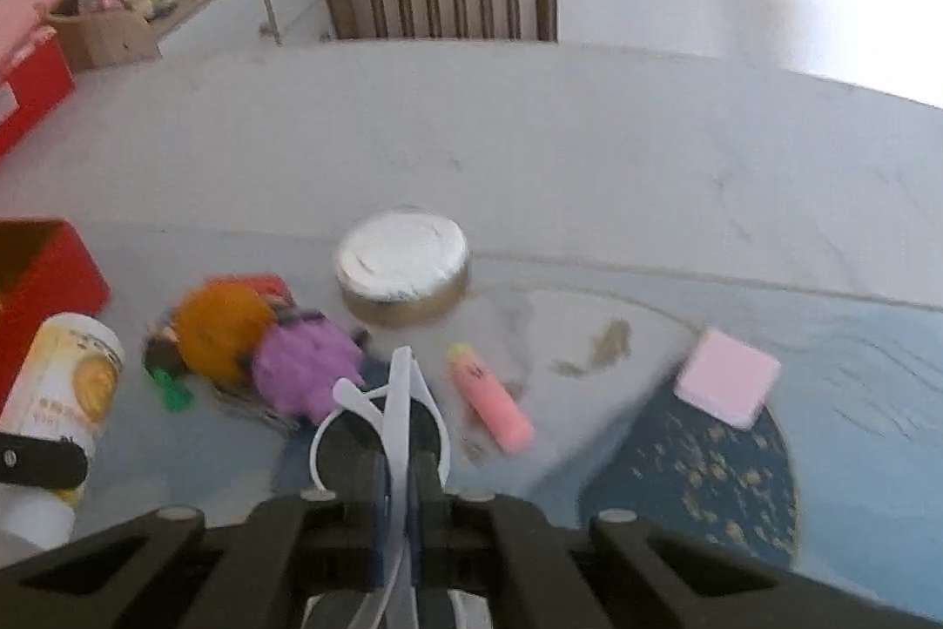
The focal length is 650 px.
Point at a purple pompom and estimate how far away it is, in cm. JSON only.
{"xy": [298, 363], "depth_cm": 29.6}
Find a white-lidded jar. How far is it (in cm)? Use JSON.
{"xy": [65, 387], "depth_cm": 24.3}
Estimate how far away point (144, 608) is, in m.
0.065
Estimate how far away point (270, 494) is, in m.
0.298
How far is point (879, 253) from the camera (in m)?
0.331
